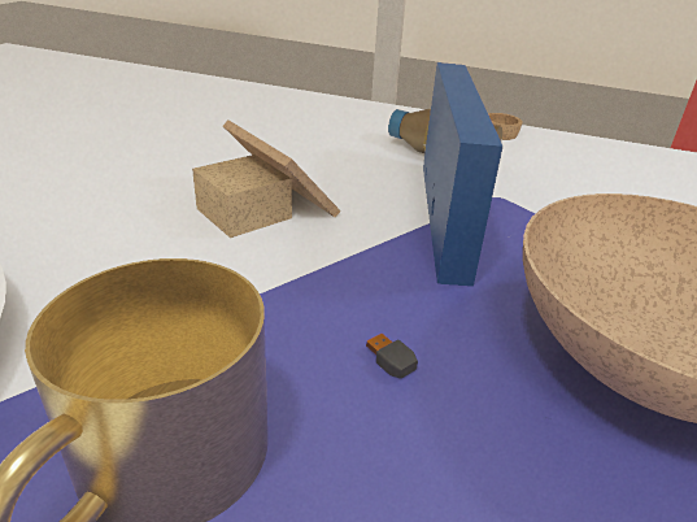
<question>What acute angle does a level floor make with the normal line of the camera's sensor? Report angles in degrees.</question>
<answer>34</answer>
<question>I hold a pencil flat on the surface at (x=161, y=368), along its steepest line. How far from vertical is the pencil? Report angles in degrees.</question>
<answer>0</answer>
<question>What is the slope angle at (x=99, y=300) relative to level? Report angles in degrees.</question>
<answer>90</answer>
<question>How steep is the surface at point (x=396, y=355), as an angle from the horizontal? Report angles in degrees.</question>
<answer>2</answer>
